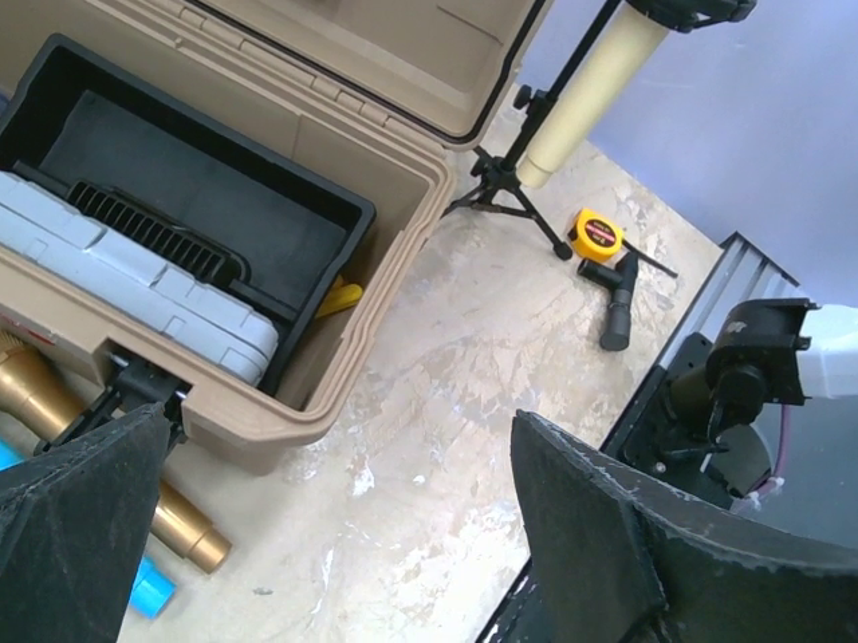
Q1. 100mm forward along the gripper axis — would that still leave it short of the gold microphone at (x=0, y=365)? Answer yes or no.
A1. yes

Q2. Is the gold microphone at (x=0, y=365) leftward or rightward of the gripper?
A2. left

